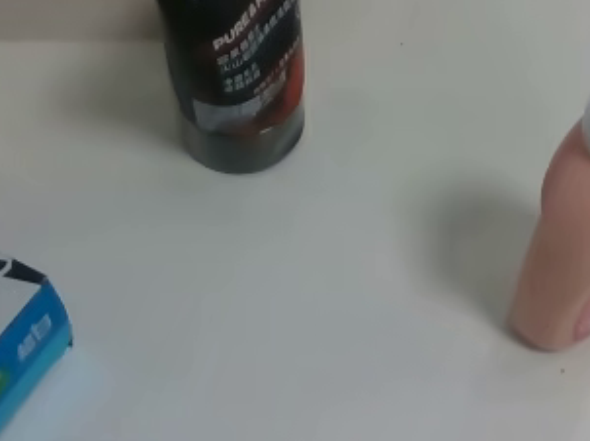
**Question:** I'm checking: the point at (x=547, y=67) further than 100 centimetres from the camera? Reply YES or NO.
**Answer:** NO

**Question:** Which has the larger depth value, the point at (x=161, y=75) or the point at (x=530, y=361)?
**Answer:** The point at (x=161, y=75)

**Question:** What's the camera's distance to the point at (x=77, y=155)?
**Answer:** ~45.8 centimetres

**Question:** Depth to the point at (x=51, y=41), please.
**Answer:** ~48.9 centimetres

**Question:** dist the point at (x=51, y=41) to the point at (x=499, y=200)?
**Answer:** ~19.2 centimetres

